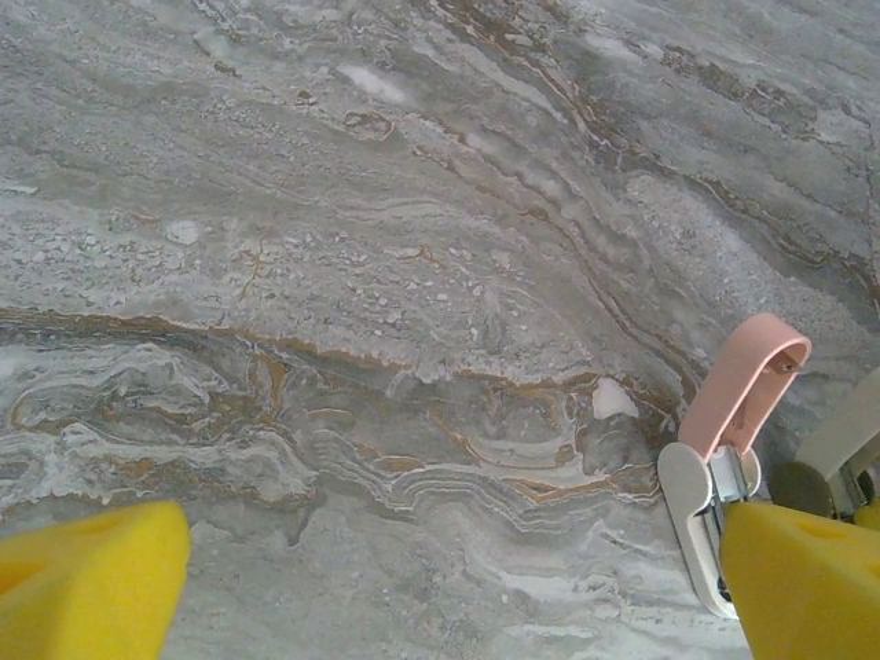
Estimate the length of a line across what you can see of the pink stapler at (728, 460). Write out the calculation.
True span: about 3.4 cm
Opposite edges: (671, 444), (761, 469)
Apparent span = sqrt((761 - 671)^2 + (469 - 444)^2) = 93 px
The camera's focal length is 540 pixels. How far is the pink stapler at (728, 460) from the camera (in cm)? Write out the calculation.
Distance = focal length * true span / apparent span = 540 * 3.4 / 93 = 19.7 cm
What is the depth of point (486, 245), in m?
0.235
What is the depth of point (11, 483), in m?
0.153
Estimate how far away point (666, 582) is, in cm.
20.1
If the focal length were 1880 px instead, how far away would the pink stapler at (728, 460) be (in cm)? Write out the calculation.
Distance = focal length * true span / apparent span = 1880 * 3.4 / 93 = 68.7 cm
